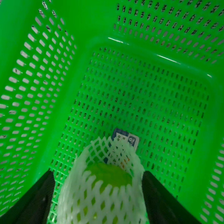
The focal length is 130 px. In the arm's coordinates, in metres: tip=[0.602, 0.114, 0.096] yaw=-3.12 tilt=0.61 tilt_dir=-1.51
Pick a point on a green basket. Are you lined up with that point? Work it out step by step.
Green basket: pixel (1, 77)
Spot straight below the gripper: (101, 158)
Offset right in the image ≈ -0.072 m
Offset up in the image ≈ 0.071 m
Image right, in the arm's axes = (cos(yaw), sin(yaw)) = (cos(-3.12), sin(-3.12)) = (-1.000, -0.022)
Image up, in the arm's axes = (-sin(yaw), cos(yaw)) = (0.022, -1.000)
Move = offset right × image right + offset up × image up = -0.072 × (-1.000, -0.022) + 0.071 × (0.022, -1.000) = (0.074, -0.069) m
New position = tip + move = (0.602, 0.114) + (0.074, -0.069) = (0.676, 0.045) m
Distance to move = √(0.074² + (-0.069)²) = 0.101 m
Lined up (within 0.02 m)? 0.101 ≥ 0.02, so no
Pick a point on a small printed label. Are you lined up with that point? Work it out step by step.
Small printed label: pixel (125, 138)
Spot straight below the gripper: (101, 158)
Offset right in the image ≈ 0.032 m
Offset up in the image ≈ 0.025 m
Image right, in the arm's axes = (cos(yaw), sin(yaw)) = (cos(-3.12), sin(-3.12)) = (-1.000, -0.022)
Image up, in the arm's axes = (-sin(yaw), cos(yaw)) = (0.022, -1.000)
Move = offset right × image right + offset up × image up = 0.032 × (-1.000, -0.022) + 0.025 × (0.022, -1.000) = (-0.031, -0.026) m
New position = tip + move = (0.602, 0.114) + (-0.031, -0.026) = (0.571, 0.088) m
Distance to move = √((-0.031)² + (-0.026)²) = 0.040 m
Lined up (within 0.02 m)? 0.040 ≥ 0.02, so no
